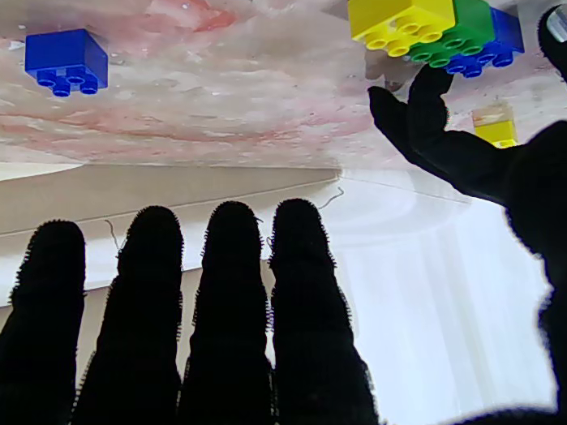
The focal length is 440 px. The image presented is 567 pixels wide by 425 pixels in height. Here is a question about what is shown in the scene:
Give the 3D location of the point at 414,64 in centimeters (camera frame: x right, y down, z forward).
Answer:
(8.3, -9.6, 29.3)

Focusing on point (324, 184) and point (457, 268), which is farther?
point (457, 268)

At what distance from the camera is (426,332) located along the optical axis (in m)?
0.732

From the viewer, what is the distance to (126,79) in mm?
269

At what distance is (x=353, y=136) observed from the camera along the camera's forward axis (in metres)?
0.468

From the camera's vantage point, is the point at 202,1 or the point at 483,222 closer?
the point at 202,1

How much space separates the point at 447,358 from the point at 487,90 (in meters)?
0.505

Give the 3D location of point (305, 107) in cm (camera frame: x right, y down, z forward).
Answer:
(1.7, -8.6, 36.0)

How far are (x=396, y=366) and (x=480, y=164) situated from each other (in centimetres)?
50.1

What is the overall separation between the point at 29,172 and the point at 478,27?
0.455 m

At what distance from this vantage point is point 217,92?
30.8 cm

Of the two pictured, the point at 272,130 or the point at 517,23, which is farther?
the point at 272,130

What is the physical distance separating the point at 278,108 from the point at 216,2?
163 millimetres

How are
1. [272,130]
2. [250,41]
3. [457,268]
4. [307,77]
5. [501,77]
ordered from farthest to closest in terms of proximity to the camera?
[457,268] > [272,130] > [501,77] > [307,77] > [250,41]

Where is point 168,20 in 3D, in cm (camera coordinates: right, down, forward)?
(-5.6, -9.3, 20.5)

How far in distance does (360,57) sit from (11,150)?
0.348m

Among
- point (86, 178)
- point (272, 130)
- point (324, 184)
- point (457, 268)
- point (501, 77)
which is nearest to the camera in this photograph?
point (501, 77)

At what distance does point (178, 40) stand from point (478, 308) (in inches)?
27.80

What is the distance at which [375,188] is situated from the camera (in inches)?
28.09

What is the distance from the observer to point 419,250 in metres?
0.754

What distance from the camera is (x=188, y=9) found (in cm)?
19.7

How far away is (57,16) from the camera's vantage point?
0.189 meters

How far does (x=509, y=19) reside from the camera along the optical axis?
0.234 m
